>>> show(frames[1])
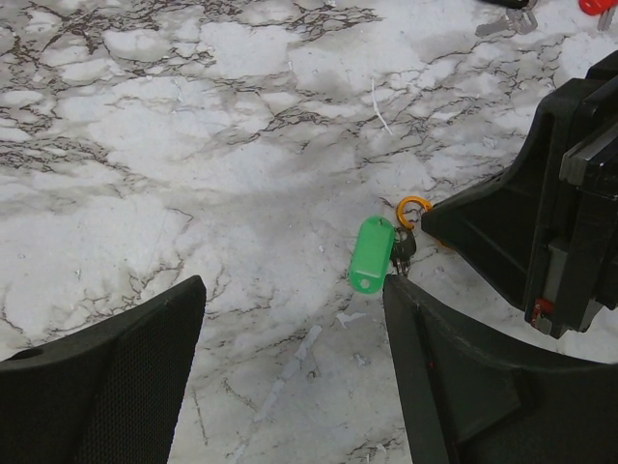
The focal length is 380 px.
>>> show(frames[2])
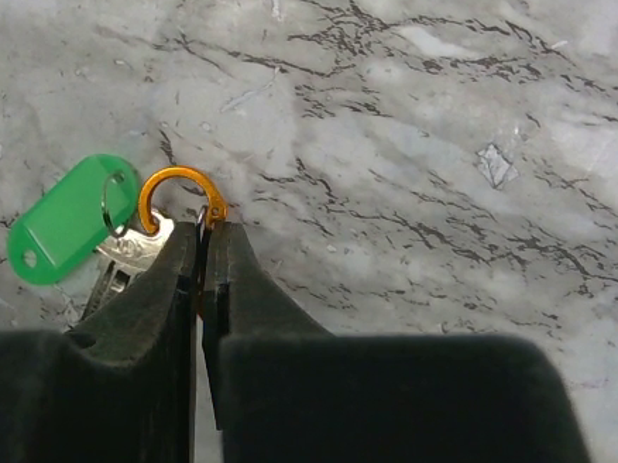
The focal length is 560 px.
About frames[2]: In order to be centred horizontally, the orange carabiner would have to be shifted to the right.
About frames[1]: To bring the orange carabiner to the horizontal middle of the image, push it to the left.
